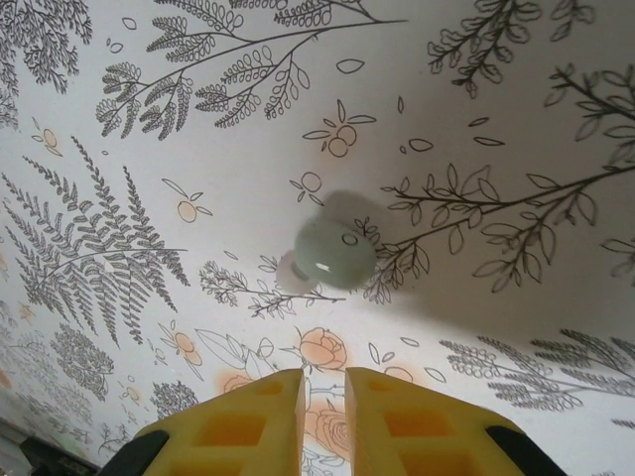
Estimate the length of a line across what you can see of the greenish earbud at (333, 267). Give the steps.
Physical span ≈ 2.1 cm
Edges: (295, 248), (363, 282)
Apparent span = √((363 − 295)² + (282 − 248)²) = 76 px
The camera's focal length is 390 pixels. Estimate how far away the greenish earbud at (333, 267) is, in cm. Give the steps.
Depth = focal length × physical span ÷ apparent span = 390 × 2.1 ÷ 76 = 10.8 cm
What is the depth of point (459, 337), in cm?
10.1
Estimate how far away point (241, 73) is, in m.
0.10
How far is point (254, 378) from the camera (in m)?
0.15
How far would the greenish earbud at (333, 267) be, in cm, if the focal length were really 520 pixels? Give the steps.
Depth = focal length × physical span ÷ apparent span = 520 × 2.1 ÷ 76 = 14.4 cm
